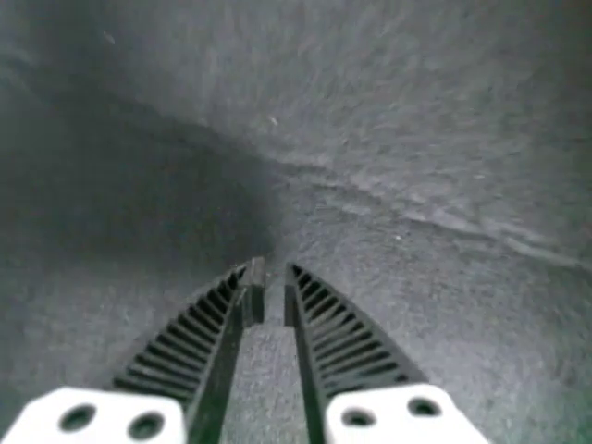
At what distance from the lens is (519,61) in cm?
13.9

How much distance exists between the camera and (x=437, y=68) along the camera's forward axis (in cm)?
13.7

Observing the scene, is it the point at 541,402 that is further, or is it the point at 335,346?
the point at 541,402

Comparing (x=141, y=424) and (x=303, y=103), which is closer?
(x=141, y=424)

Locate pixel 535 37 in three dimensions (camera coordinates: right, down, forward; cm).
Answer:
(8.2, -5.9, 13.9)

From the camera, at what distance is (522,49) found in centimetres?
13.9

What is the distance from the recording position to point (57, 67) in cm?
12.9

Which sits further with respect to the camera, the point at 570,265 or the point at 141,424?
the point at 570,265

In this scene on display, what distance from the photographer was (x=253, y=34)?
0.435ft

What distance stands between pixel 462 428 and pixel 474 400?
8.4 cm

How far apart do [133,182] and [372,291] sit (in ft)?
0.275

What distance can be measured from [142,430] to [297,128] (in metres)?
0.094

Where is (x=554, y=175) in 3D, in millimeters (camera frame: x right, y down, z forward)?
(89, -14, 140)

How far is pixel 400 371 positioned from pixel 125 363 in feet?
0.182

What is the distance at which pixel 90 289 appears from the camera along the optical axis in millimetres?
132

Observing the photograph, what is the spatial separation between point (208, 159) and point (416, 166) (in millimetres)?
67

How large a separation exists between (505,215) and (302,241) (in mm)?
68

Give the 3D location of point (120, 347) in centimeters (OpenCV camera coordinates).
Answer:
(-5.3, 4.1, 13.4)

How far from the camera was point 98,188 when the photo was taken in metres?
0.131

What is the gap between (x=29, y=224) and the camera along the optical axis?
0.432 feet

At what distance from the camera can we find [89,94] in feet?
0.427
